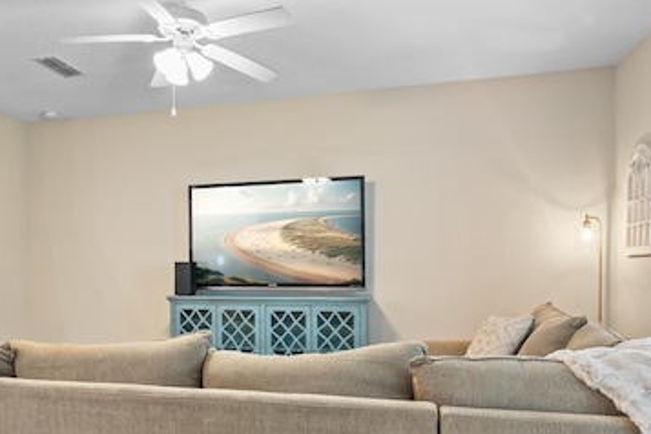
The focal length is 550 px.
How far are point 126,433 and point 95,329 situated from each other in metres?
3.69

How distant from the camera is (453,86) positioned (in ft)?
15.3

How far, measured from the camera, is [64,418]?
169 centimetres

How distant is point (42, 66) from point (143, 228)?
172 centimetres

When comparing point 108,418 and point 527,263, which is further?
point 527,263

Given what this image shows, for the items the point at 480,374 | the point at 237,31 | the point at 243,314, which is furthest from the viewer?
the point at 243,314

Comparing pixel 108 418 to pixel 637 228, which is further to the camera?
pixel 637 228

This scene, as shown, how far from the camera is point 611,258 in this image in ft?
14.3

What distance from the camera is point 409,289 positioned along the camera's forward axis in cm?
459

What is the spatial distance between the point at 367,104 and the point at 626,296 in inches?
93.7

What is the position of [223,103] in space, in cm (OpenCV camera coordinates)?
(-93, -100, 491)

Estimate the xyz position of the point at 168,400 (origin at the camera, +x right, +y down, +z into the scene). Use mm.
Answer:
(-502, 585, 1658)

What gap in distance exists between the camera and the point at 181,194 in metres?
4.98

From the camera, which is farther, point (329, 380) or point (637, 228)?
point (637, 228)

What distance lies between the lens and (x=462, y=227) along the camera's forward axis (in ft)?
15.0

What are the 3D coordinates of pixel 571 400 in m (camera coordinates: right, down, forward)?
(0.69, 0.53, 1.62)

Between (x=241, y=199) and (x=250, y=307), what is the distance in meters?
0.99

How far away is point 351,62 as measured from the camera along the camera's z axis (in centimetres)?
409

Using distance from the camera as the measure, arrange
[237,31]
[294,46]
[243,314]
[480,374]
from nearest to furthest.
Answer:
[480,374]
[237,31]
[294,46]
[243,314]

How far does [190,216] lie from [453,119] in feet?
7.71

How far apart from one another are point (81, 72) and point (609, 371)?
3.79 m

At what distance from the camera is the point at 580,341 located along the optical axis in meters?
2.31

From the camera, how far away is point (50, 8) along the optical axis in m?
2.97
